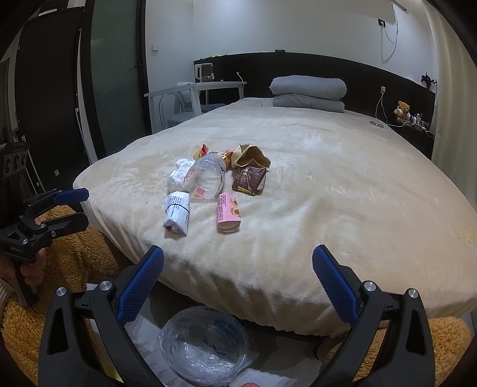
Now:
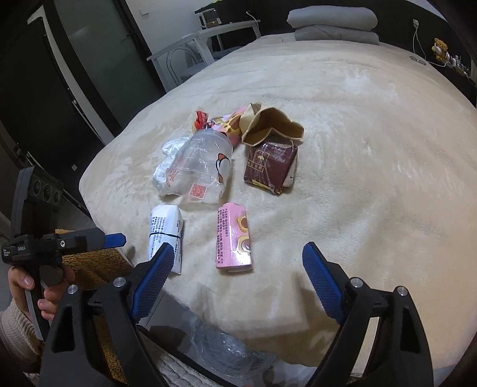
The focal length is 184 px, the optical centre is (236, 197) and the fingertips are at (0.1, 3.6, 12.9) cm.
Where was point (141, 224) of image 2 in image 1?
[151, 209]
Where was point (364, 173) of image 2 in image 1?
[305, 185]
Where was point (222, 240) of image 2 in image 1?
[223, 208]
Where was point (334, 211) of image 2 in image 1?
[287, 203]
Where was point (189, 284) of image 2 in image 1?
[193, 242]
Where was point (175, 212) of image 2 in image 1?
[187, 197]
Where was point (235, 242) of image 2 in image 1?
[230, 209]
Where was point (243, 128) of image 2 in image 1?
[233, 159]
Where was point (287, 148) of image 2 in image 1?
[261, 169]
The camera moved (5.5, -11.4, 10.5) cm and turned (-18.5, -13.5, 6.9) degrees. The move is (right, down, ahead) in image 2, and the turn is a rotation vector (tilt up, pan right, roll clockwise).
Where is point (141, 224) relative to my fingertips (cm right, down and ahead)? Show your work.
Match in image 1: (151, 209)
Lens distortion: large, but it has little effect on this depth
Corrected for the turn = (151, 209) rotated by (18.5, 13.5, -6.9) degrees = (197, 157)
Shift in y = 157 - 224 = -67 px
Pixels from centre = 157 - 197 = -40 px
Depth = (focal length × move down - pixels from centre × move ahead) / shift = (184 × (-11.4) - (-40) × 10.5) / (-67) = (-2097.6 - (-420)) / (-67) = -1677.6 / (-67) = 25.0 cm
Right of the camera ≈ -14.3 cm
Down from the camera ≈ 4.1 cm
From the fingertips = (right, down, depth) - fingertips = (-14.3, 4.1, 25.0) - (0.1, 3.6, 12.9) = (-14.4, 0.5, 12.1) cm
Is that point where the fingertips would close? no
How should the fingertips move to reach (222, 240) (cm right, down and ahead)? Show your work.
Match in image 1: (223, 208)
Lens distortion: small
Corrected for the turn = (223, 208) rotated by (18.5, 13.5, -6.9) degrees = (265, 146)
Shift in y = 146 - 240 = -94 px
Pixels from centre = 146 - 197 = -51 px
Depth = (focal length × move down - pixels from centre × move ahead) / shift = (184 × (-11.4) - (-51) × 10.5) / (-94) = (-2097.6 - (-535.5)) / (-94) = -1562.1 / (-94) = 16.6 cm
Right of the camera = (x - centre x) × depth / focal length = (222 - 236) × 16.6 / 184 = -1.3 cm
Down from the camera = (y - centre y) × depth / focal length = (240 - 197) × 16.6 / 184 = 3.9 cm
From the fingertips = (right, down, depth) - fingertips = (-1.3, 3.9, 16.6) - (0.1, 3.6, 12.9) = (-1.4, 0.3, 3.7) cm
Is that point where the fingertips would close? no
